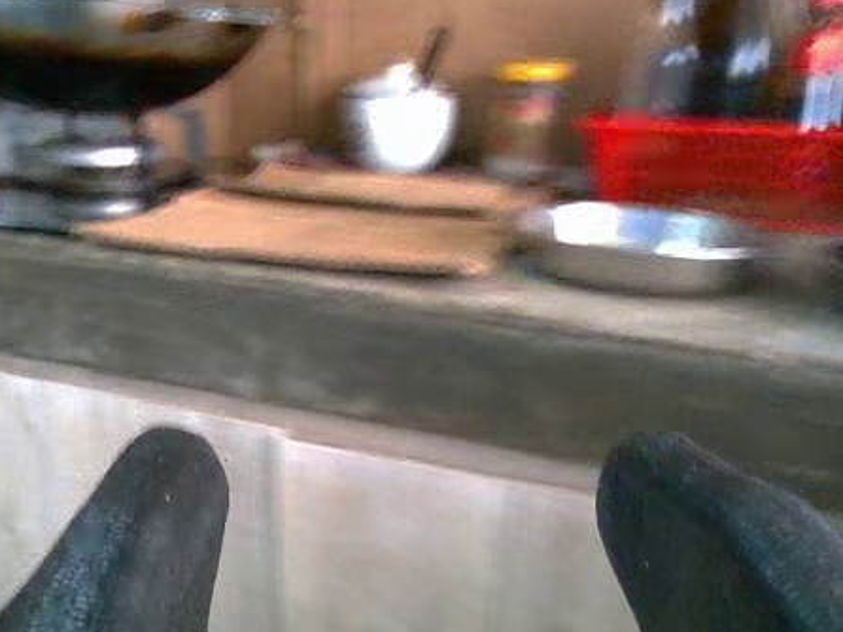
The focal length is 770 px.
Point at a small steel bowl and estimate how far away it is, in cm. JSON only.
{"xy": [583, 254], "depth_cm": 43.1}
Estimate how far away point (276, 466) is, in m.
0.480
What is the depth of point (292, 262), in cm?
46.8
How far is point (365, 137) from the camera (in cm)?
82.1
